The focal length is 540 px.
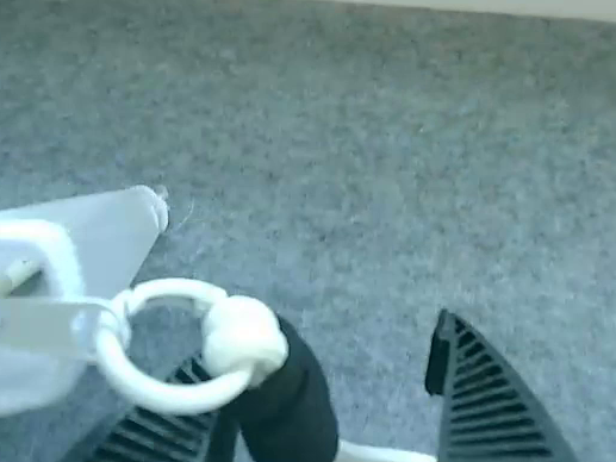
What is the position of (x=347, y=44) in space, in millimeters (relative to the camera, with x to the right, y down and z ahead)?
(30, -141, 404)

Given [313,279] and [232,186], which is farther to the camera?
[232,186]

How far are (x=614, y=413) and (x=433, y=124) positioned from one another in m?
0.19

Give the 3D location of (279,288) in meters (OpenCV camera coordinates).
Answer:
(-0.014, 0.028, 0.260)

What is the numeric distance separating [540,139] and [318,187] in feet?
0.47

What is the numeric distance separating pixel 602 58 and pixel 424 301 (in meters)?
0.27

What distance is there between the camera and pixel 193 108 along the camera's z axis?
351mm

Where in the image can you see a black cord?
(291, 414)

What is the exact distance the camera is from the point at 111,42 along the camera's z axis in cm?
40.2

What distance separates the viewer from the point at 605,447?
21.1 centimetres

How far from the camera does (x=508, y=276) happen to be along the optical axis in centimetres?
26.4

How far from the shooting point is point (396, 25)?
16.69 inches

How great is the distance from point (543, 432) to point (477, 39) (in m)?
0.38

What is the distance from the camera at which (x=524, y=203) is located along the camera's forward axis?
11.69 inches

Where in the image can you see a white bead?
(240, 336)

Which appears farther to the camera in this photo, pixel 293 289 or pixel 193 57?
pixel 193 57

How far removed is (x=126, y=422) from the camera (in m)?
0.09

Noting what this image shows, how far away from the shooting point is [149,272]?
0.870 ft

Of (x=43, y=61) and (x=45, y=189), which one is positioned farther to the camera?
(x=43, y=61)
